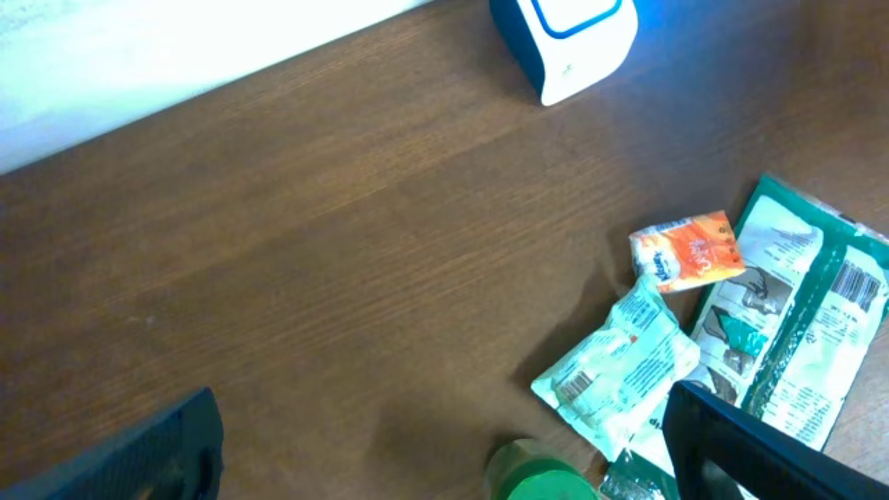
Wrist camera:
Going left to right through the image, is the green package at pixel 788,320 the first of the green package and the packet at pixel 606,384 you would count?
no
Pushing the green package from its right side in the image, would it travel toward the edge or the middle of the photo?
the middle
